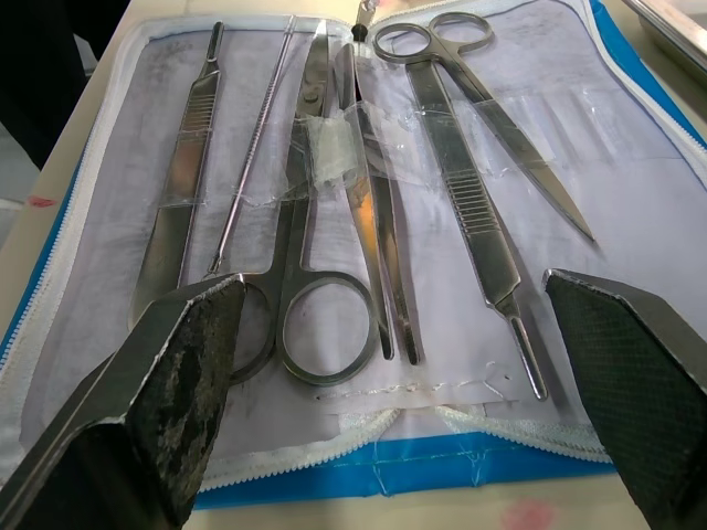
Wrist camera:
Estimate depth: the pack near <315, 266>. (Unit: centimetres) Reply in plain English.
The pack near <315, 266> sits about 10.6 cm away.
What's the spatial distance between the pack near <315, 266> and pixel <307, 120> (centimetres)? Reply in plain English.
The distance is about 5.2 cm.
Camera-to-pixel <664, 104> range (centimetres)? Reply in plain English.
Roughly 12.7 cm.
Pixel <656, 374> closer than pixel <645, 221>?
Yes.
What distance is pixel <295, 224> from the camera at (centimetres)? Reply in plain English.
Somewhere near 11.2 cm.
